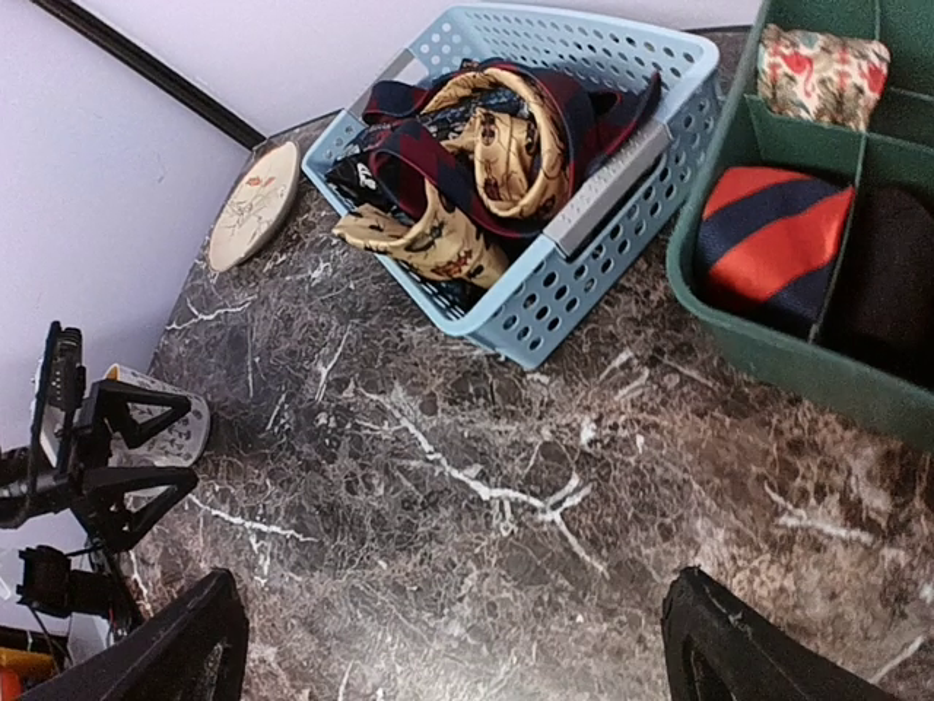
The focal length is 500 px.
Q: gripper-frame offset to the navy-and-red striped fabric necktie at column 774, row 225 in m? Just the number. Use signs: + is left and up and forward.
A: (-0.123, +0.061, +0.106)
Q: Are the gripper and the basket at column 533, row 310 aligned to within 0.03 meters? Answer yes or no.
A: no
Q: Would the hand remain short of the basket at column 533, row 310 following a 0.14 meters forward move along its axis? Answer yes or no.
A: yes
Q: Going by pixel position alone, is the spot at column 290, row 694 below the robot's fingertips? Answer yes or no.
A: yes
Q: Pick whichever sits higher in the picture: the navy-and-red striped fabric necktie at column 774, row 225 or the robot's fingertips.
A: the navy-and-red striped fabric necktie at column 774, row 225
